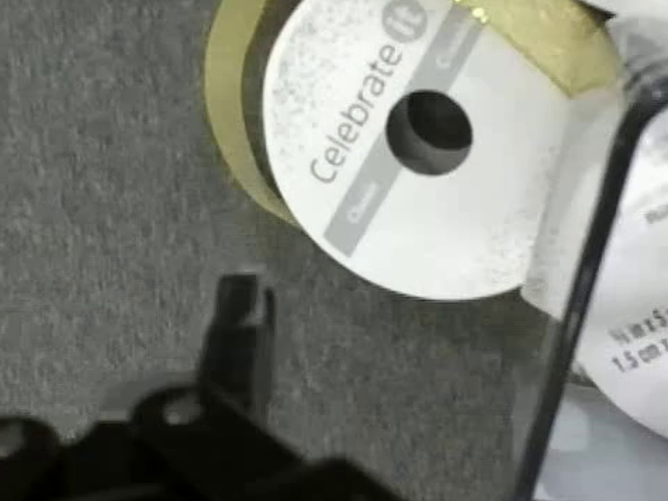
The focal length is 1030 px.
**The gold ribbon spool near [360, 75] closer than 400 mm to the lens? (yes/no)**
Yes

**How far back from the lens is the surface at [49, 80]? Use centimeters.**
It's 30.5 cm away.

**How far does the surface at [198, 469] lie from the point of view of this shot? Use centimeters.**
It's 10.7 cm away.

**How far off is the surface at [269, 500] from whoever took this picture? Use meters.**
Roughly 0.095 m.

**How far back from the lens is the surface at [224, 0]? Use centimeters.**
That's 25.7 cm.

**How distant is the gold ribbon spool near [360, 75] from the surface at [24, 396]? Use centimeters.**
Estimated: 18.9 cm.

